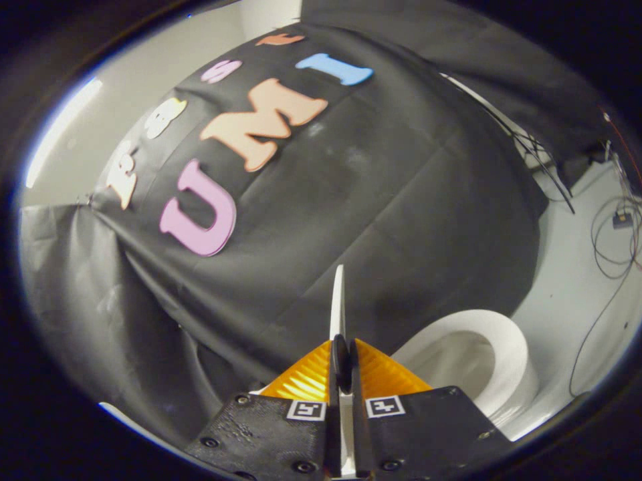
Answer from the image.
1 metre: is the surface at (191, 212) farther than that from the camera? No
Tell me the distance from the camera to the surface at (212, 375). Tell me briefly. It's roughly 0.425 metres from the lens.
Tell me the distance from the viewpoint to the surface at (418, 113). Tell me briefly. The camera is 0.501 metres from the surface at (418, 113).
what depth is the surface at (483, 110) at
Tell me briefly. 0.477 metres.
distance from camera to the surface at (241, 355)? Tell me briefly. Roughly 0.555 metres.
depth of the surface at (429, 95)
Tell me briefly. About 0.482 metres from the camera.
